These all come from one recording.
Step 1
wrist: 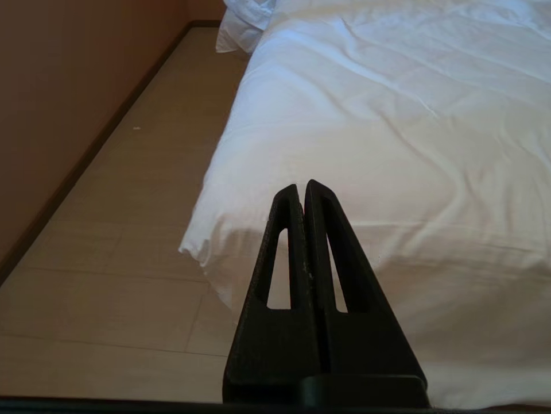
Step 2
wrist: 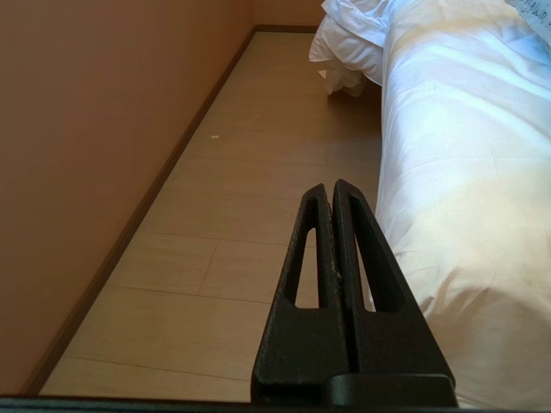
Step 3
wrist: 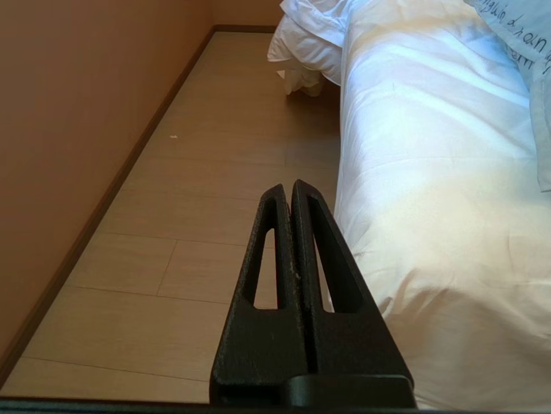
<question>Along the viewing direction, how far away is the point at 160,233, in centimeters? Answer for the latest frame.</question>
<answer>That's 113.9 cm.</answer>
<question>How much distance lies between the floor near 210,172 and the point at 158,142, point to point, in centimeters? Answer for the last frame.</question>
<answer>Approximately 29.9 cm.</answer>
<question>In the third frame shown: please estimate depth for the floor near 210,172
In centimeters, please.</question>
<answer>I'd estimate 135.7 cm.</answer>
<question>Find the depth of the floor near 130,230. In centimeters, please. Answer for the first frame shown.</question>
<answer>Around 116.2 cm.</answer>
